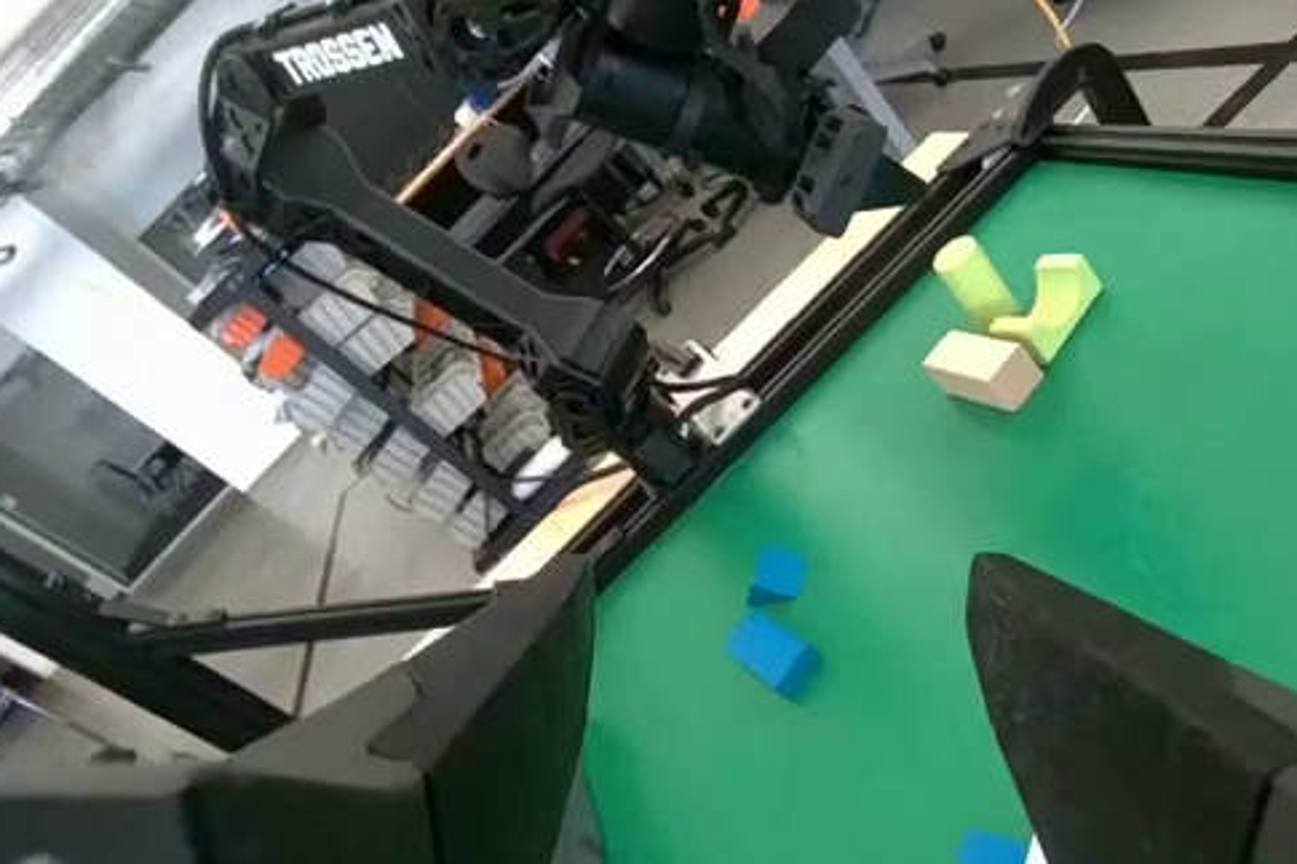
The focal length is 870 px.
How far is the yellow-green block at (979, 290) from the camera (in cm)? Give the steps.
Physical size ≈ 5.3 cm
Edge pixels: (947, 244), (998, 316)
Apparent size = √((998 - 947)² + (316 - 244)²) = 88 px
Distance from the camera = focal length · physical size / apparent size = 870 · 5.3 / 88 = 52.4 cm
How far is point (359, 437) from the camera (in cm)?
254.9
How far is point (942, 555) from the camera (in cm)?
45.6
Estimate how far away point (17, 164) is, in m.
4.024
